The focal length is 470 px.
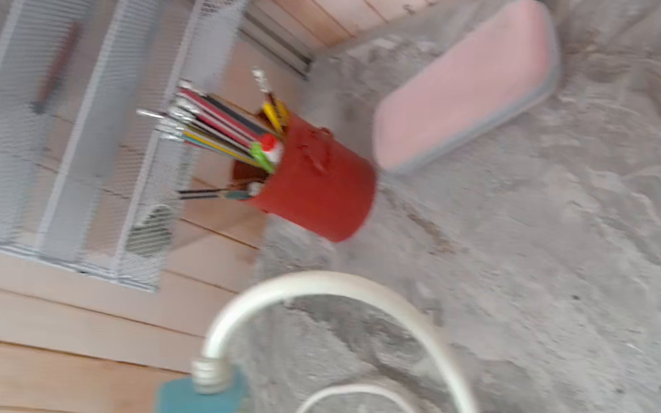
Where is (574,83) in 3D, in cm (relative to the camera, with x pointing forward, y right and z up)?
(35.3, 18.4, 8.5)

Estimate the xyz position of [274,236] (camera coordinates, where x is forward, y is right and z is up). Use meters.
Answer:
(0.616, -0.069, -0.039)

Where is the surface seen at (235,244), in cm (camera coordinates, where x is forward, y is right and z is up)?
(69.5, -13.4, -5.6)

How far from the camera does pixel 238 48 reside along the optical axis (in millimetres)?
672

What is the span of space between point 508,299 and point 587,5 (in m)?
0.220

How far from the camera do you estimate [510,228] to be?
13.81 inches

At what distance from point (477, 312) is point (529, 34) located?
196mm

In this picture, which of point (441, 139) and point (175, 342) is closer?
point (441, 139)

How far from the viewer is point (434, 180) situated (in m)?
0.431

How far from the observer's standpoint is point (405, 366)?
38.3 centimetres

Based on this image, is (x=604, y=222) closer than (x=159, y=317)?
Yes

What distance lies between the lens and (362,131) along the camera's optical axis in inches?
21.57

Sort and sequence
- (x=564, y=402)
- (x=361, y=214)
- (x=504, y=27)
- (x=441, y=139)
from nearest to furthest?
(x=564, y=402), (x=504, y=27), (x=441, y=139), (x=361, y=214)

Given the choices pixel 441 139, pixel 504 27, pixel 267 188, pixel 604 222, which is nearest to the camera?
pixel 604 222

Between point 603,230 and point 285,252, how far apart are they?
374 millimetres

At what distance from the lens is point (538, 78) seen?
1.138 feet

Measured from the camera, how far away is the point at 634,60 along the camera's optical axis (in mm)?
322

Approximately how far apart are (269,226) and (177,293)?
150 mm

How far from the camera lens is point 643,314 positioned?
257mm

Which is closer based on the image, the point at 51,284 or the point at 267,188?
the point at 267,188

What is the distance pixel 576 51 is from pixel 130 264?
445 mm

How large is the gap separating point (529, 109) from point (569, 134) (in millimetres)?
45

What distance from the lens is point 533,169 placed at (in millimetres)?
354
